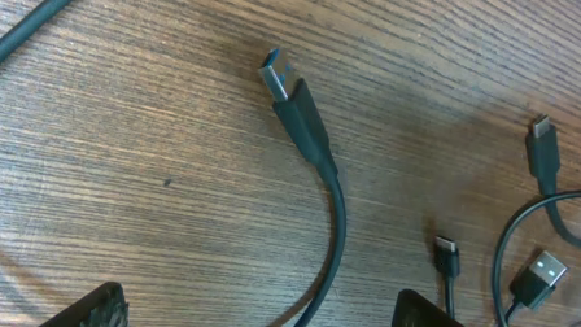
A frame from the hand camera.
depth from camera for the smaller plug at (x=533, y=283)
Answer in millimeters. 215 mm
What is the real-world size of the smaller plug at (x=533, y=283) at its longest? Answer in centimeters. 3.2 cm
